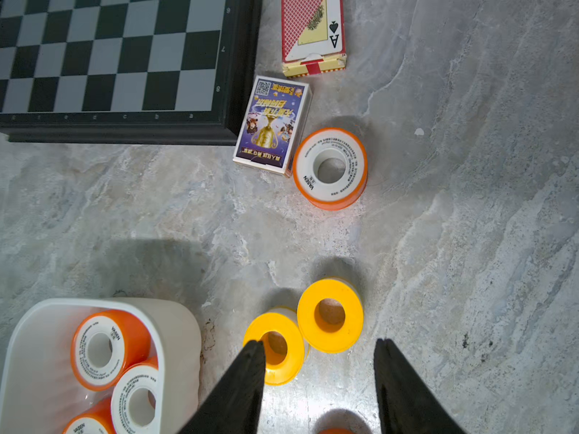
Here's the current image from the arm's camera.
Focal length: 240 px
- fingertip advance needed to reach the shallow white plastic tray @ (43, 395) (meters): 0.074
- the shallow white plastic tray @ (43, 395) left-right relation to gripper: left
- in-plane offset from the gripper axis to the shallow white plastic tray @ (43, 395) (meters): left 0.264 / down 0.163
